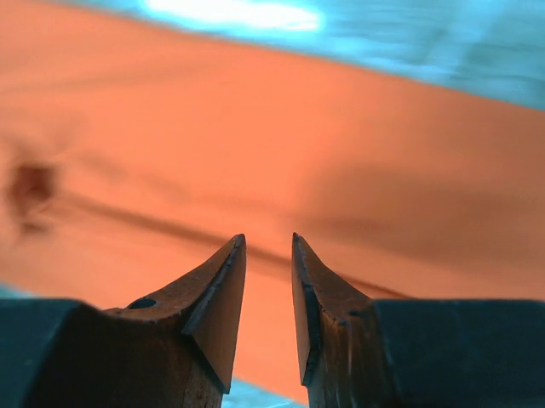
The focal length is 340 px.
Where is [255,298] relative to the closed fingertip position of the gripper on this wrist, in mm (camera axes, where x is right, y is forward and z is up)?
(-10, 70, -45)

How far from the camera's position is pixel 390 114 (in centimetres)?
15.7

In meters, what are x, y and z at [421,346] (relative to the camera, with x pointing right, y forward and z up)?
(0.013, 0.031, -0.013)

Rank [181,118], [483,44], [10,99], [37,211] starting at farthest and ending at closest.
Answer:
[37,211] → [10,99] → [181,118] → [483,44]

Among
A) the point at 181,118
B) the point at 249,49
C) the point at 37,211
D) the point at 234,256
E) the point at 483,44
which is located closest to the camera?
the point at 234,256

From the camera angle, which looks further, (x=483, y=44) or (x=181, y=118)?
(x=181, y=118)

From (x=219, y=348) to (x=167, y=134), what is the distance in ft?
0.446

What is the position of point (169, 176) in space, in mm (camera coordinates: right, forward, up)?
(-66, 201, 16)

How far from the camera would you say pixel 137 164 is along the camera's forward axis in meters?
0.203

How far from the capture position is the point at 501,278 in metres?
0.172

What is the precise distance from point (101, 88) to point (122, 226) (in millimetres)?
89

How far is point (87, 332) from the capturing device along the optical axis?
0.119 feet

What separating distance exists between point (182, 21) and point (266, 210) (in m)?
0.107

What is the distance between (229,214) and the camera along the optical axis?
0.200m

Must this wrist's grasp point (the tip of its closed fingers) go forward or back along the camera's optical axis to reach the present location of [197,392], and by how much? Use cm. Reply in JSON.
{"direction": "back", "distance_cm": 7.6}

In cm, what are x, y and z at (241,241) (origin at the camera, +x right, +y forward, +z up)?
(-1.6, 14.0, -1.7)

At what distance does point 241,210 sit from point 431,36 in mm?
128

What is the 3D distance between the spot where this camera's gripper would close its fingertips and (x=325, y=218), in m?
0.048

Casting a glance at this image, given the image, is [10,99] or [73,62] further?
[10,99]

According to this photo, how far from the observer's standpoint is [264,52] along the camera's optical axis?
6.34 inches

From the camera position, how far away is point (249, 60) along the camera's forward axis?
16.4 centimetres

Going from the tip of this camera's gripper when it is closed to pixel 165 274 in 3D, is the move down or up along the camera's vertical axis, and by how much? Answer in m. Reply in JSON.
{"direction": "down", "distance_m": 0.031}

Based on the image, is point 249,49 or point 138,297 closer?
point 249,49

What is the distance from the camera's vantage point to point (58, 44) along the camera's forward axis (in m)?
0.188

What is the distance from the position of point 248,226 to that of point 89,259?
0.134m

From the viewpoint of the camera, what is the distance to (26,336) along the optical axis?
0.105 ft

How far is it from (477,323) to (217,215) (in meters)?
0.180
